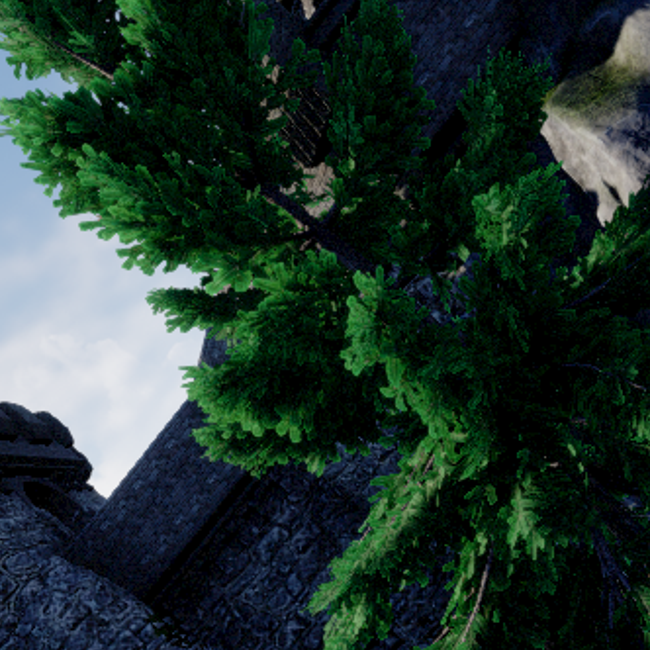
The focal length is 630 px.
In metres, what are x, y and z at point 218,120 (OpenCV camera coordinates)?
(-0.77, -1.56, 5.26)

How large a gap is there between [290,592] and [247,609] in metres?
1.38

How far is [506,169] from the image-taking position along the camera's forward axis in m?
3.89

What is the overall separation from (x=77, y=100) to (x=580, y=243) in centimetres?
686

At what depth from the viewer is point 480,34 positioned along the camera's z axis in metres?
9.63

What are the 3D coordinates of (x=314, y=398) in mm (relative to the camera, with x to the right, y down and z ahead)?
(-44, 527, 4420)

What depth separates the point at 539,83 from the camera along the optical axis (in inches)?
175

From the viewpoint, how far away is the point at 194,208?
14.9ft

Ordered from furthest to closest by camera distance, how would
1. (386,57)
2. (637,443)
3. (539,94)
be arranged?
(386,57) → (539,94) → (637,443)

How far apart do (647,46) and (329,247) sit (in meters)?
5.12

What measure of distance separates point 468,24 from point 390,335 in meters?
8.37

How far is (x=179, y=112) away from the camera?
5136 millimetres

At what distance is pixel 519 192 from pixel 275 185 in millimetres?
3831

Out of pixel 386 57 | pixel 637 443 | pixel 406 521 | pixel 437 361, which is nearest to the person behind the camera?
pixel 437 361

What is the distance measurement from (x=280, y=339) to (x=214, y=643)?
1742cm

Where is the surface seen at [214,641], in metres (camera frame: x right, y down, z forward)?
(-3.11, 9.27, 18.28)

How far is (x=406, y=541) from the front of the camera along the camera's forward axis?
325 centimetres

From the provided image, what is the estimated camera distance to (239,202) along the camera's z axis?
183 inches

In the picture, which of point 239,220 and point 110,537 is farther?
point 110,537

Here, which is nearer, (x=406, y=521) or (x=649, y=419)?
(x=649, y=419)

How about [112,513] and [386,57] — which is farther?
[112,513]

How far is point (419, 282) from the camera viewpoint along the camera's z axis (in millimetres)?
11414

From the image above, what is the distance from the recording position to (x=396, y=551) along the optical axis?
3258 mm
